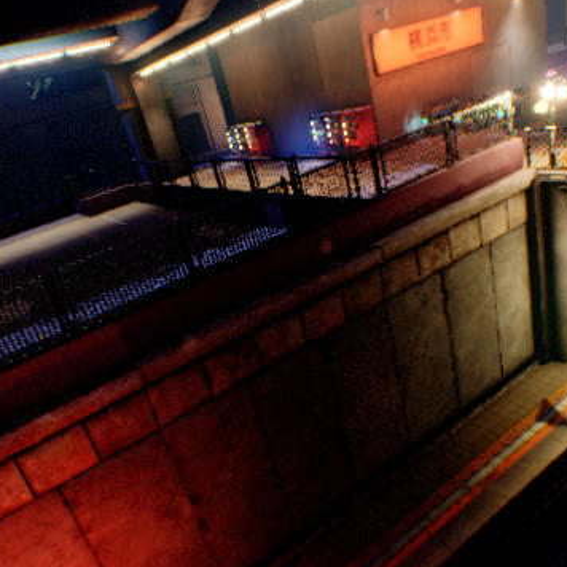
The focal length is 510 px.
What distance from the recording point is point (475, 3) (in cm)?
2366

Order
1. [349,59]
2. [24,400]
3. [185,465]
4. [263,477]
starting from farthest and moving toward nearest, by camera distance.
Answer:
[349,59], [263,477], [185,465], [24,400]

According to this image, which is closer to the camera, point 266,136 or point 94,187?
point 266,136

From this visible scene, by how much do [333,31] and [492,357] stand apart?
14865mm

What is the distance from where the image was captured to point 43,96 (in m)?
36.8

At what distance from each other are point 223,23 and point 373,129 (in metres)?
7.47

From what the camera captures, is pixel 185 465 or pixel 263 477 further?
pixel 263 477

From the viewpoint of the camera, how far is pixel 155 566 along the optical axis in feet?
34.0

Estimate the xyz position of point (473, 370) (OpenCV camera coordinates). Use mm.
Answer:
(5538, 2545, 15091)

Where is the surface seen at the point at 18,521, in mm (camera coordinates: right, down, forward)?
(-4621, 4136, 8663)

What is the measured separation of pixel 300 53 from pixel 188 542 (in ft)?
69.4

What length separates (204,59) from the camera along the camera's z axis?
42.2m

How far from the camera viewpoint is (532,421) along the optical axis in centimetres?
1441

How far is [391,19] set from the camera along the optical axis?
69.6 ft

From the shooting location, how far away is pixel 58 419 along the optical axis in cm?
851

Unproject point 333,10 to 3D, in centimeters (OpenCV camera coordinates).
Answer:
(202, -1126, 2120)

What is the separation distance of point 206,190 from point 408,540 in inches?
507

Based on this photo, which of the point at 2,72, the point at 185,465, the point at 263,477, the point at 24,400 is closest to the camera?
the point at 24,400

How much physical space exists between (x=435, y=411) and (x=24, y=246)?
1945 centimetres

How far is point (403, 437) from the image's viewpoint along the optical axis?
45.7 ft

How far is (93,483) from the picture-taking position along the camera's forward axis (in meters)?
9.27

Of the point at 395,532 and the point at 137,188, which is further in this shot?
the point at 137,188

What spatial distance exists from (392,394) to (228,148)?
3407 cm
